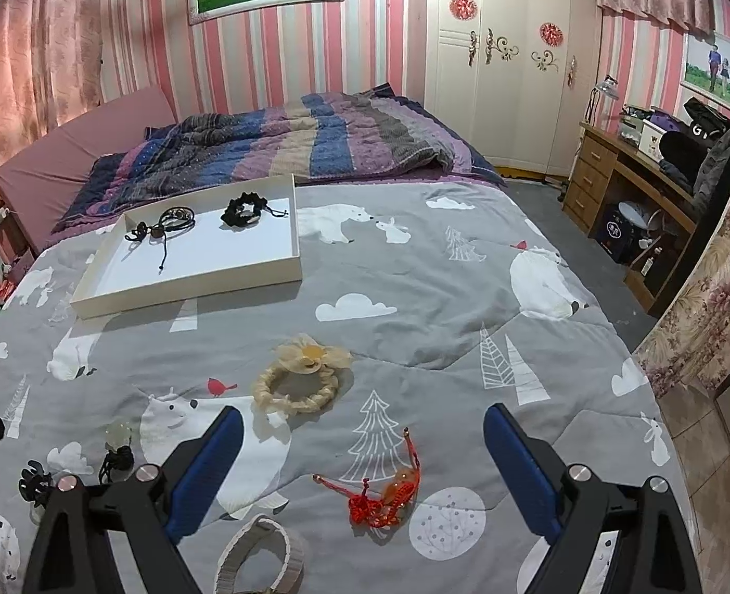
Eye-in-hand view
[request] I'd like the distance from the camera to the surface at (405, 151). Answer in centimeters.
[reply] Roughly 118.1 cm
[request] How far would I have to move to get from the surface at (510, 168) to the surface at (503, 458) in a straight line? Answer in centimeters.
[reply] Roughly 291.7 cm
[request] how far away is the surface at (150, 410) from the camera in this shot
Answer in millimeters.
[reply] Roughly 238 mm
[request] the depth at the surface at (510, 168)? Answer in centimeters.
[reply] Roughly 245.6 cm
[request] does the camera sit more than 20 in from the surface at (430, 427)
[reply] No
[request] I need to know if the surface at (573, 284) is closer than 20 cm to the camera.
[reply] No
